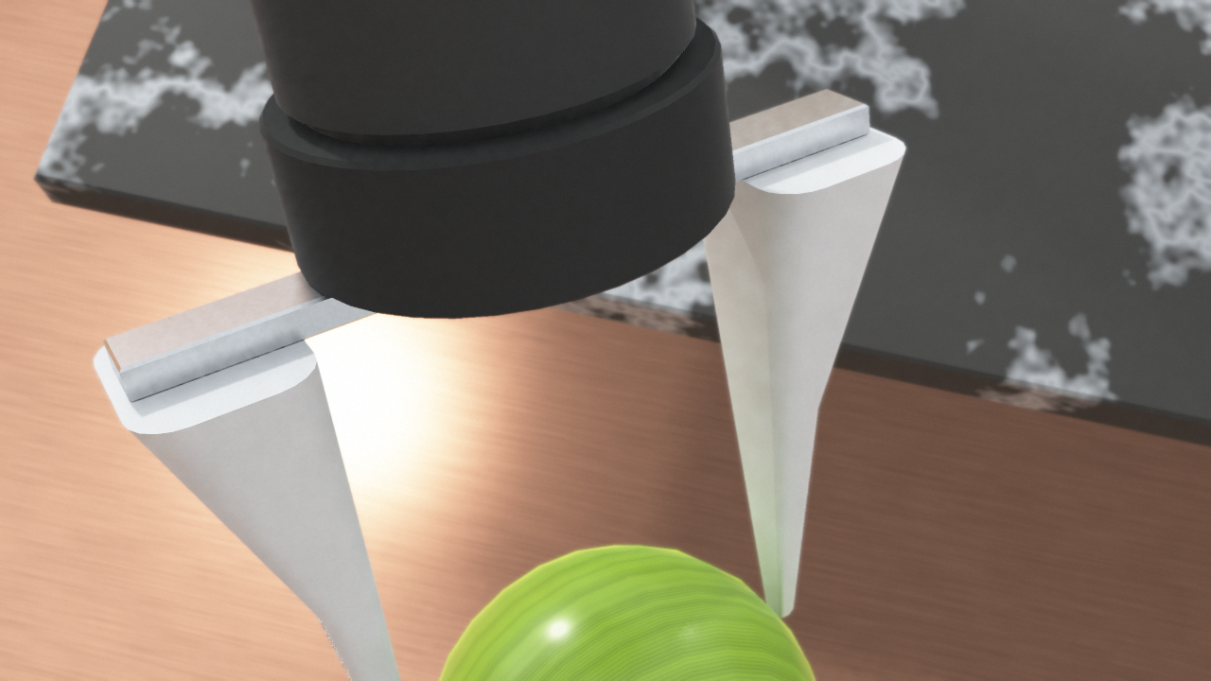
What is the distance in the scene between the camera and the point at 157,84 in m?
0.693

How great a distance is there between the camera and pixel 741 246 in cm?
25.9

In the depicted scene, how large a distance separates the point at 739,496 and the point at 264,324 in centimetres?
104.3

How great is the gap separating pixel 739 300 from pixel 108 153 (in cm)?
49.5

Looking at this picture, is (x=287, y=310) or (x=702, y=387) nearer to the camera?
(x=287, y=310)

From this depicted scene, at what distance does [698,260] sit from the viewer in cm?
65.7

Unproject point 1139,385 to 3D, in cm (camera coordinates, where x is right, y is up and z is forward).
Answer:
(23.5, -2.0, 63.4)

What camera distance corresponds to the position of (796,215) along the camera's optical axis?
0.244m

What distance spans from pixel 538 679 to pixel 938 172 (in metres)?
0.466

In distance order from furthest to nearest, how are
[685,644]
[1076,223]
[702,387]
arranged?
[702,387]
[1076,223]
[685,644]

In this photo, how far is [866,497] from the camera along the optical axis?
4.055ft

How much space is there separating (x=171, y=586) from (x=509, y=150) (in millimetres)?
1103

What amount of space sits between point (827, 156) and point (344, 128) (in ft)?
0.302

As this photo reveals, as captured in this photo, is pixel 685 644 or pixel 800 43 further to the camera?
pixel 800 43

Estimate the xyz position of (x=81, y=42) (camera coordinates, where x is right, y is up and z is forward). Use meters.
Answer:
(-0.512, 0.292, 1.409)

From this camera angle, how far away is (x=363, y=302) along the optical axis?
0.694 ft

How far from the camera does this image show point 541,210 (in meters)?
0.198

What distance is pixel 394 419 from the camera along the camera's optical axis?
1265 mm

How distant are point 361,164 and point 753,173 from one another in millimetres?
78

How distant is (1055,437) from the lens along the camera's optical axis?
49.36 inches

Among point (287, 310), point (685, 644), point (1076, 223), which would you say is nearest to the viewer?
point (287, 310)

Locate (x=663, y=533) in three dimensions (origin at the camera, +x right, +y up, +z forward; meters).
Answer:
(0.050, -0.165, 1.226)
